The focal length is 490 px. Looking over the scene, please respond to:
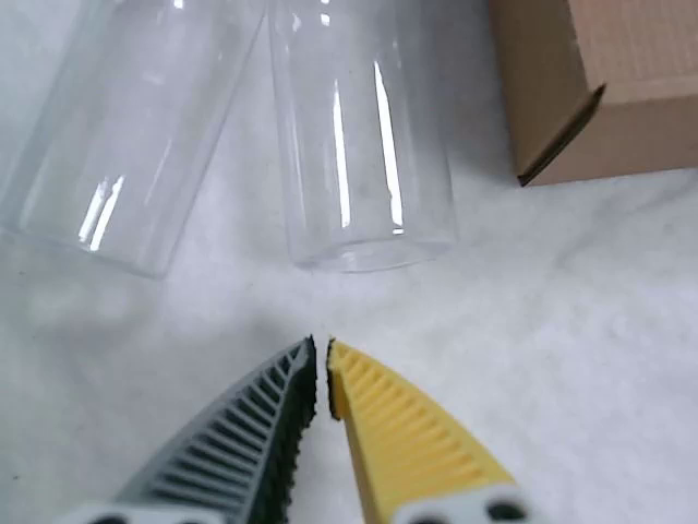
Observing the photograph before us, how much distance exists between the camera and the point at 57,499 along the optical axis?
0.14 m

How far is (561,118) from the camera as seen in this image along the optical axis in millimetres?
113

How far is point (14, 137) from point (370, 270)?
0.399 ft

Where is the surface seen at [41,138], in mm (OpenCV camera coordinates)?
(-98, -40, 158)

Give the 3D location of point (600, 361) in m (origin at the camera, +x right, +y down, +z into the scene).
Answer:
(0.072, 0.028, 0.142)

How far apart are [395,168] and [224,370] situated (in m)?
0.08

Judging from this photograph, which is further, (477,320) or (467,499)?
(477,320)

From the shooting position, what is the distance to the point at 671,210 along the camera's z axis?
0.488ft

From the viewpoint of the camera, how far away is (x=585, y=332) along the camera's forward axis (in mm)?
143

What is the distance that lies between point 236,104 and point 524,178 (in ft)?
0.30

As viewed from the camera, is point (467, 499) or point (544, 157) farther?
point (544, 157)

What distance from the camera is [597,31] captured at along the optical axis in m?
0.10

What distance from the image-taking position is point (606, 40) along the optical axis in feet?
0.32

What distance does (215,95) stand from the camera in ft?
0.52

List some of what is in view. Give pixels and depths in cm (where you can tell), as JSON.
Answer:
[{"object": "white table", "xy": [612, 359], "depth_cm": 14.2}, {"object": "clear plastic bottle", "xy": [360, 141]}]

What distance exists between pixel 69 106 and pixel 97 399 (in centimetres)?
9.3

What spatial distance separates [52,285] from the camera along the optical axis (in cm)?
15.0
